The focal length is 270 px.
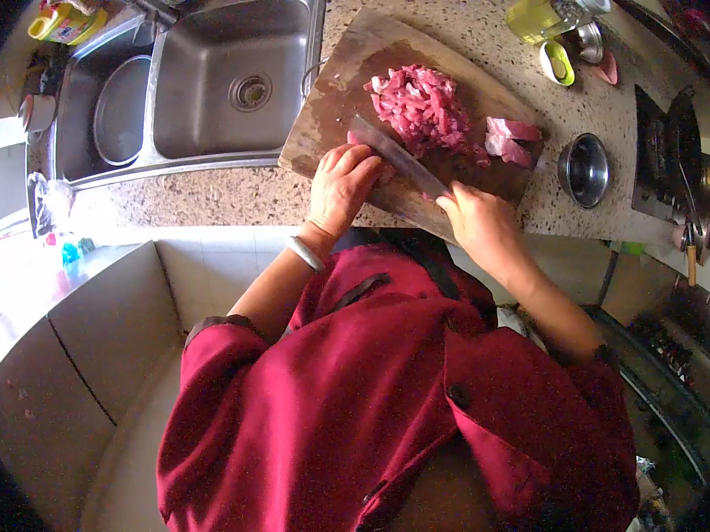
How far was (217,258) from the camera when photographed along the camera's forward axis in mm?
1286

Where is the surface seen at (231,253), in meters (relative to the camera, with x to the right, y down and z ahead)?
(-0.628, -0.059, 1.283)

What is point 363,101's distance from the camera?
1.074 ft

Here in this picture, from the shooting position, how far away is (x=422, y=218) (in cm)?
39.6

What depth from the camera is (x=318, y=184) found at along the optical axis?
0.348m

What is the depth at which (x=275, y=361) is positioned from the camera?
20.7cm

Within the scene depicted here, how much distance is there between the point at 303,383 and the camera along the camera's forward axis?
179 millimetres

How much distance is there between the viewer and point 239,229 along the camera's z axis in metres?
1.182

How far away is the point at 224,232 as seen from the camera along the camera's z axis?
1158 mm

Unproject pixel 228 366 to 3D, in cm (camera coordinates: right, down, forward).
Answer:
(-10.9, 8.8, 20.7)

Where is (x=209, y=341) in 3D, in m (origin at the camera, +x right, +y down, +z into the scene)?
(-0.158, 0.083, 0.257)

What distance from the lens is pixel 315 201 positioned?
361mm

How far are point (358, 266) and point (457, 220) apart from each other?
0.571ft
